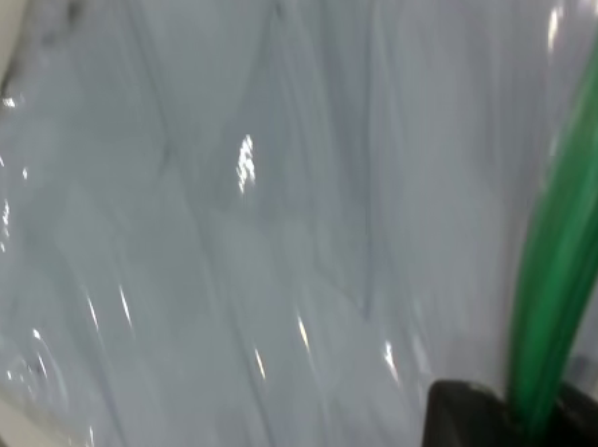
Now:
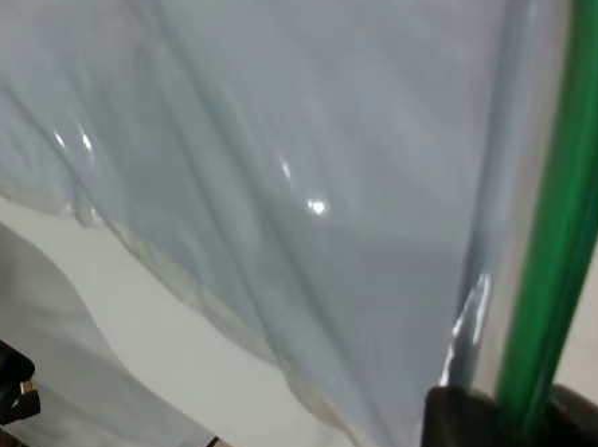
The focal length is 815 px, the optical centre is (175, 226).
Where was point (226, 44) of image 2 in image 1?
[290, 401]
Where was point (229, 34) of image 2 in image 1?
[294, 393]
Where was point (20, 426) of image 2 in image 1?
out of view
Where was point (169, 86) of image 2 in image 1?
[232, 420]
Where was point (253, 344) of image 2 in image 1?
out of view
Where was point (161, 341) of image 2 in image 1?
out of view
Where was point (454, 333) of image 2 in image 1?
out of view
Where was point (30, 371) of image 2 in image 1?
out of view
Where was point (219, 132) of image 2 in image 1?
out of view
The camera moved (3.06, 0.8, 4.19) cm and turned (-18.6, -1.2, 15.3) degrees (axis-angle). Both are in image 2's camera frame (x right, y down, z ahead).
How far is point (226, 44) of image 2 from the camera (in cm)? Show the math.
Same point in image 1: (290, 401)
Lens distortion: small
Without the rotation = (290, 401) rotated by (18.6, 1.2, -15.3) degrees = (313, 98)
Parallax in x = 313 - 226 = 87 px
Pixels from centre = 313 - 175 = 138 px
Depth = (focal length * move right - pixels from centre * move ahead) / parallax = (815 * 3.06 - 138 * 4.19) / 87 = (2493.9 - 578.22) / 87 = 1915.68 / 87 = 22.0 cm
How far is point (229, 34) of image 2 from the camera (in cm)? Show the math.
Same point in image 1: (294, 393)
Lens distortion: small
Without the rotation = (294, 393) rotated by (18.6, 1.2, -15.3) degrees = (315, 89)
Parallax in x = 315 - 229 = 86 px
Pixels from centre = 315 - 175 = 140 px
Depth = (focal length * move right - pixels from centre * move ahead) / parallax = (815 * 3.06 - 140 * 4.19) / 86 = (2493.9 - 586.6) / 86 = 1907.3 / 86 = 22.2 cm
